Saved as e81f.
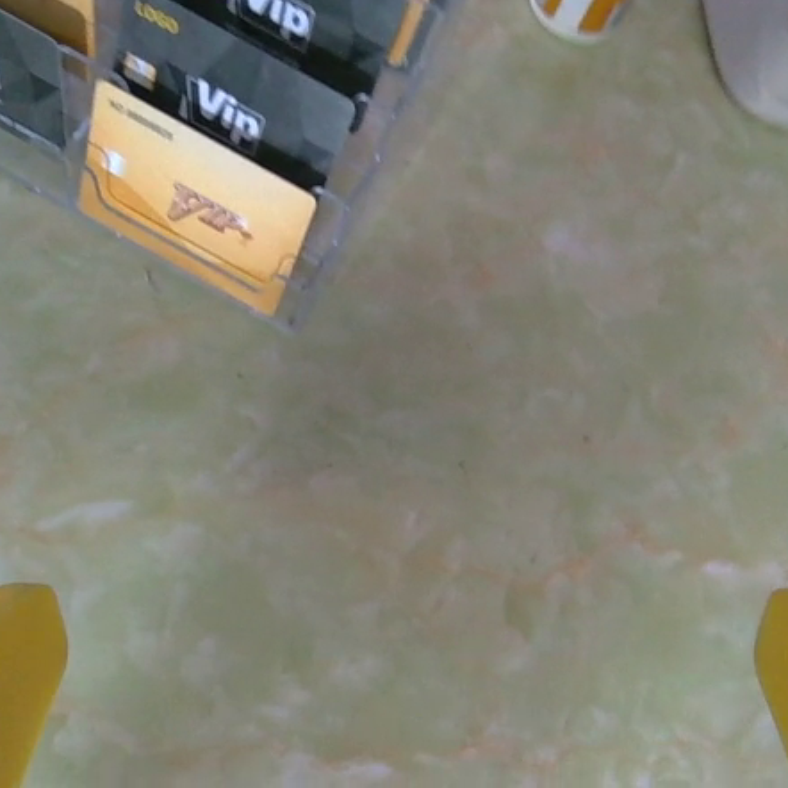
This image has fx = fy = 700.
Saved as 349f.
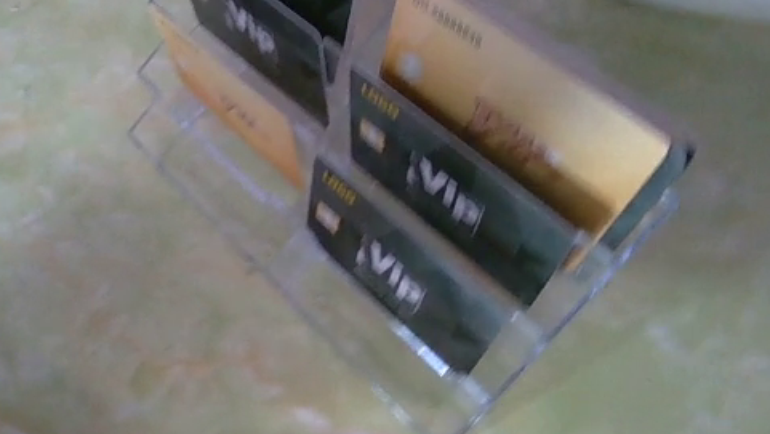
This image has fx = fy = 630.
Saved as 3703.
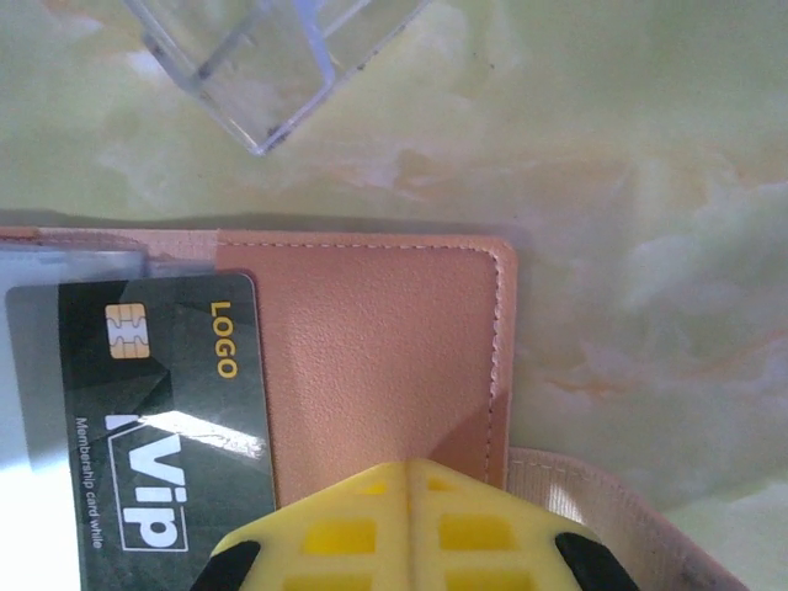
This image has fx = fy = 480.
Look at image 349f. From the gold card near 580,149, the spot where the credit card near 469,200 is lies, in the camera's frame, 0.9in to the left, 0.5in down and 1.2in forward.
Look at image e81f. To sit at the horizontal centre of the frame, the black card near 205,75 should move right.
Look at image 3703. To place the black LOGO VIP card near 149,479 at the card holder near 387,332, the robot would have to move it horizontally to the right in the image.
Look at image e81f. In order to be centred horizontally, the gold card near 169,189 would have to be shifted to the right.
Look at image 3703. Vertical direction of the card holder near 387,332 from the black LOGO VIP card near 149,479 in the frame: up
